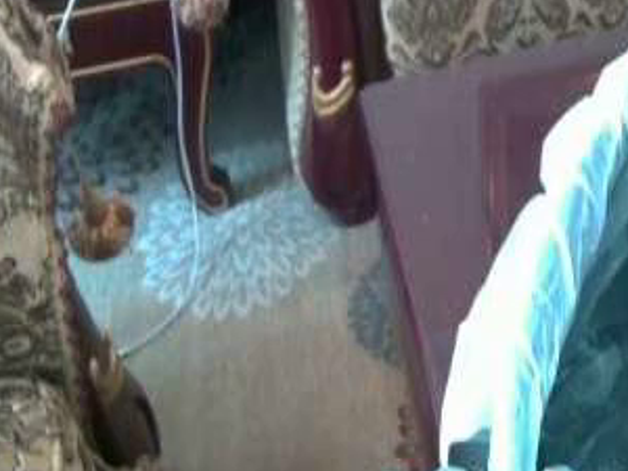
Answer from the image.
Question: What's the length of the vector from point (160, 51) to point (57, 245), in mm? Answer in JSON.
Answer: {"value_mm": 610}

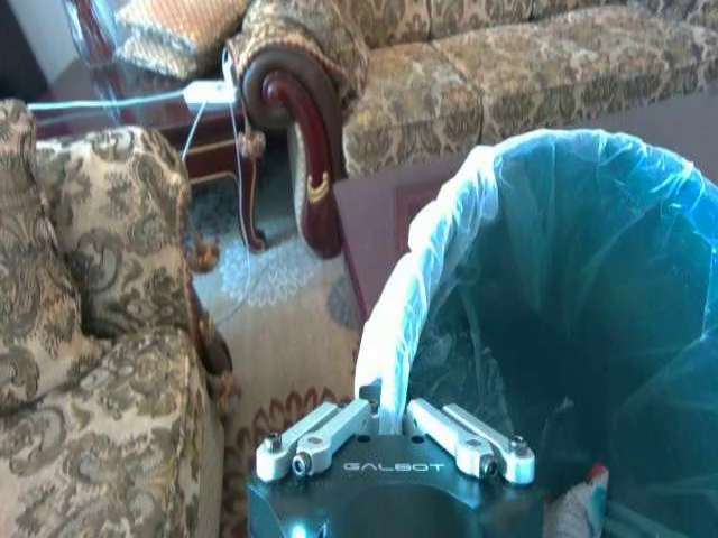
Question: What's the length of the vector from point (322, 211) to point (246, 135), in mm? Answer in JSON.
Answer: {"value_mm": 325}

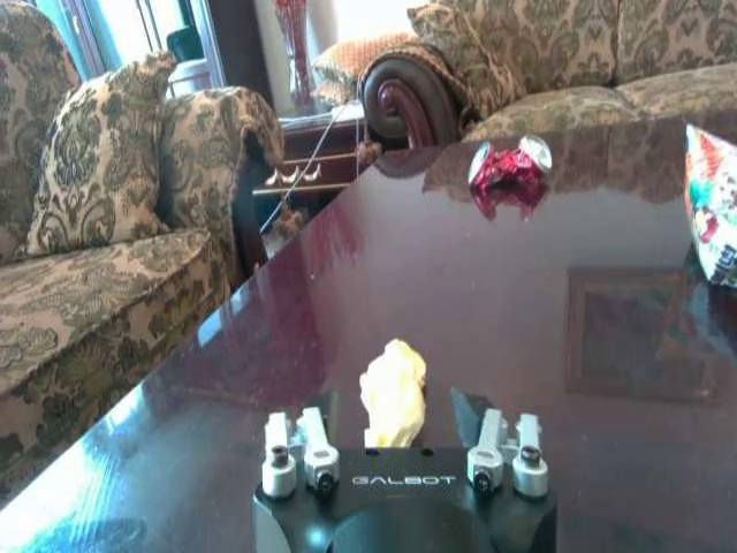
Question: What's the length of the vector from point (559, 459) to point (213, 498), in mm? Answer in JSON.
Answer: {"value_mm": 178}

